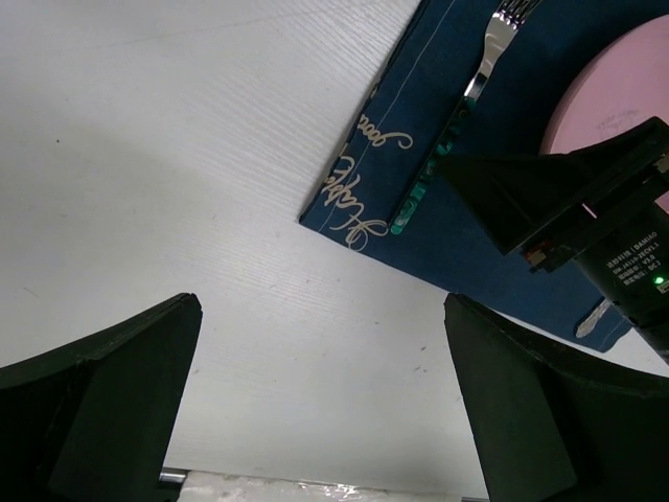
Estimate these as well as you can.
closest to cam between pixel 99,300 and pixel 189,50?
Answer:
Pixel 189,50.
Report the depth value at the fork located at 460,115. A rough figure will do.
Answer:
12 inches.
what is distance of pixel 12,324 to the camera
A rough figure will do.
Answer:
11 inches.
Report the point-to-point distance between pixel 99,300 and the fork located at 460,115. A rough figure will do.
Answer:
12 inches.
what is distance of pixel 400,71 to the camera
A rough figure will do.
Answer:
11 inches.
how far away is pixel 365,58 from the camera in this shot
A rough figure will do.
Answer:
11 inches.
